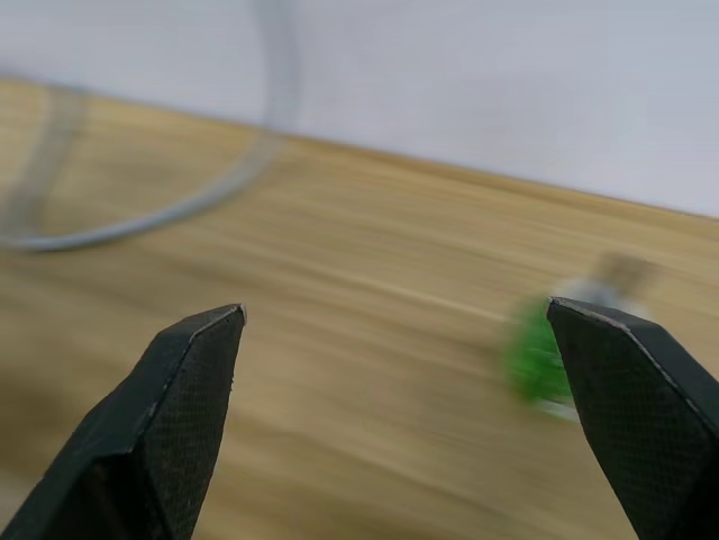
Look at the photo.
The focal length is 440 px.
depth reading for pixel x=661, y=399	7 cm
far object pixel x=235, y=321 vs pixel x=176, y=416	Pixel x=235, y=321
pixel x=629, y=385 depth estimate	7 cm
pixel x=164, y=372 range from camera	7 cm
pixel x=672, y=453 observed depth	6 cm
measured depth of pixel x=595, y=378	8 cm
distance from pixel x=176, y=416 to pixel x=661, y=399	7 cm
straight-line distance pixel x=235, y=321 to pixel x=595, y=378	7 cm
